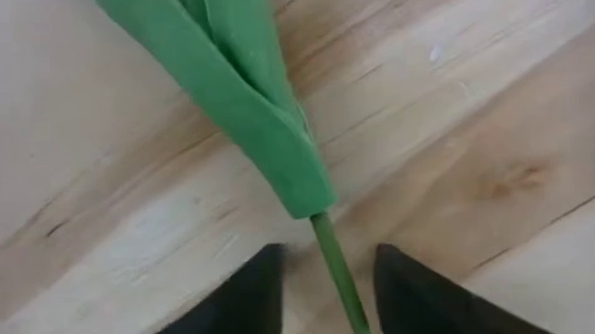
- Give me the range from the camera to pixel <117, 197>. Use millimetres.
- 110 mm
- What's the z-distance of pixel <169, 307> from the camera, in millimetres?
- 123 mm
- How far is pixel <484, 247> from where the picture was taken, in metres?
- 0.132 m
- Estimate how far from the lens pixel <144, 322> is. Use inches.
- 4.8 in
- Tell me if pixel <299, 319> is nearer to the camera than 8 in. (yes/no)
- yes
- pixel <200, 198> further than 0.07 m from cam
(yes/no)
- yes
